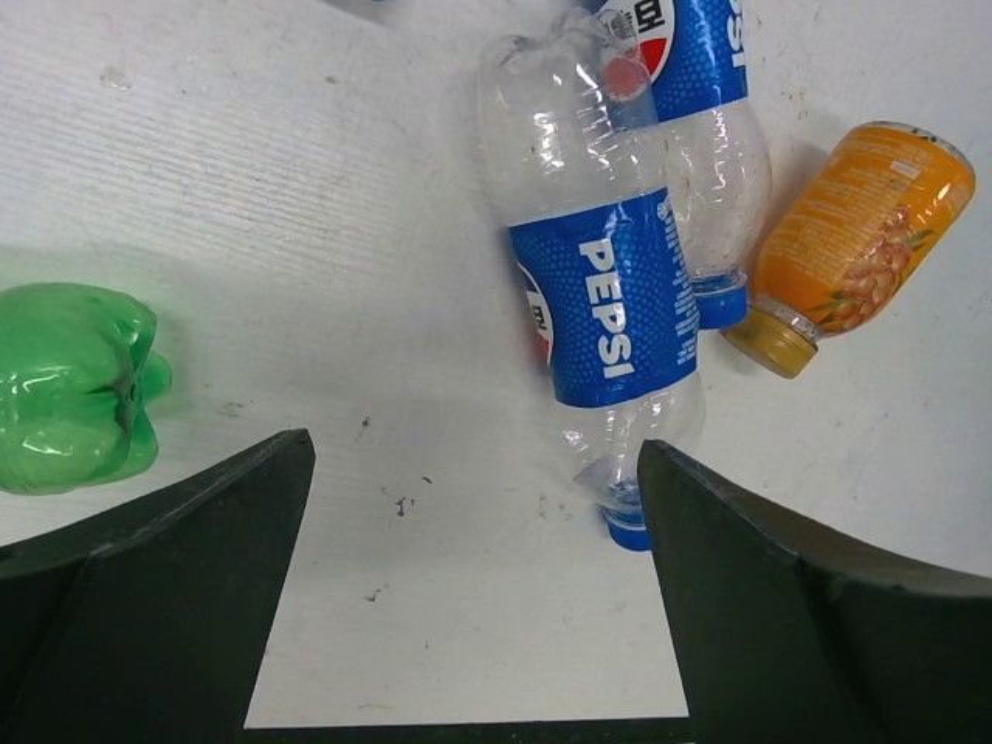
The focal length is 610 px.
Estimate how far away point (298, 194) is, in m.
0.23
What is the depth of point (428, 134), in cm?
24.4
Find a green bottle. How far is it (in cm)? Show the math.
Position in the image: (81, 368)
Opposite edges: (86, 285), (86, 484)
Size in the image = 484 − 285 = 199 px
Physical size ≈ 5.6 cm
Depth = focal length × physical size / size in the image = 610 × 5.6 / 199 = 17.2 cm
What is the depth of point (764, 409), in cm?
34.1
